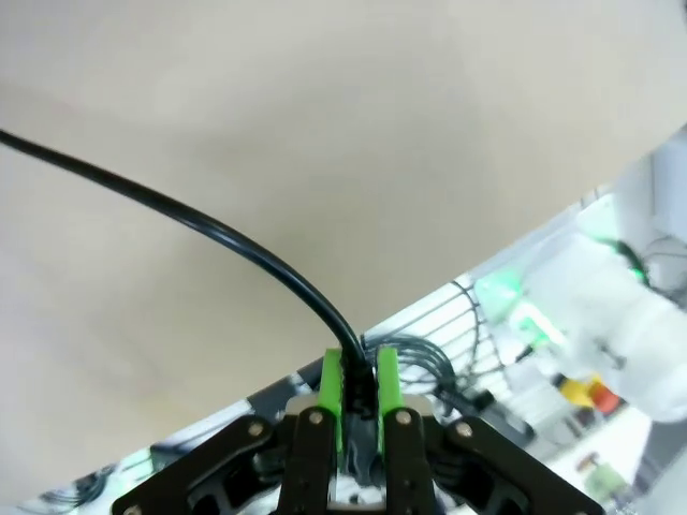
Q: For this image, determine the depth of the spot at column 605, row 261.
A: 406 millimeters from the camera.
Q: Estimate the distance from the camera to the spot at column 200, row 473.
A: 80 millimeters or so.
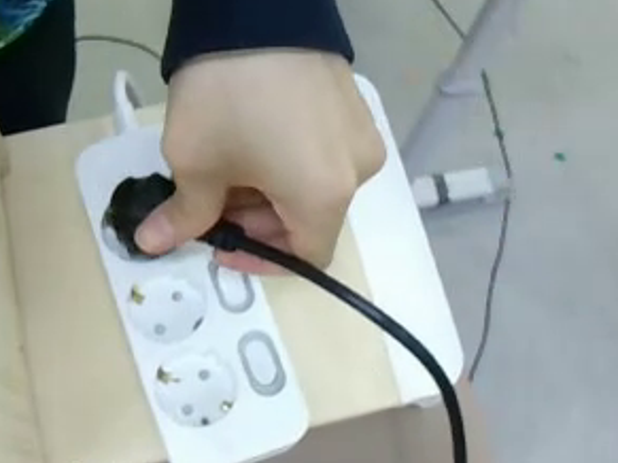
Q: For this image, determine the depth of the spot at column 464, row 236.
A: 1485 millimeters from the camera.
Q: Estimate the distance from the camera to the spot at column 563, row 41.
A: 1708 millimeters or so.
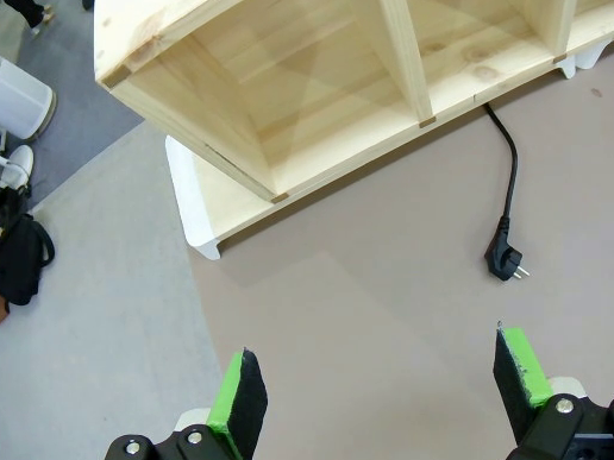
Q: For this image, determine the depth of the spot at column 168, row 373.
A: 1549 millimeters from the camera.
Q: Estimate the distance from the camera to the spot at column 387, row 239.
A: 507 millimeters or so.
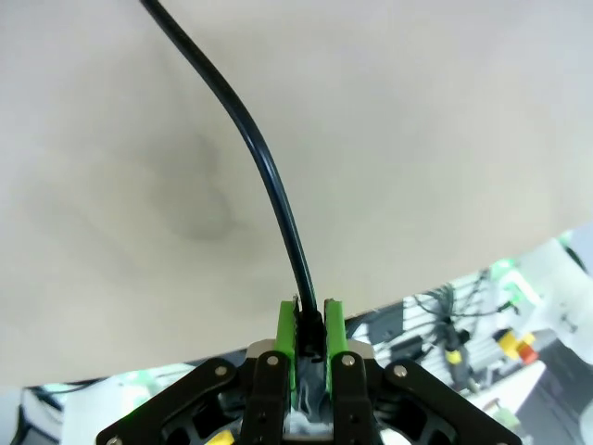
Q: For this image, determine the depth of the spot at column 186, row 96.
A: 171 millimeters from the camera.
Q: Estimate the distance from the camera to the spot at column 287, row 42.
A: 167 millimeters or so.
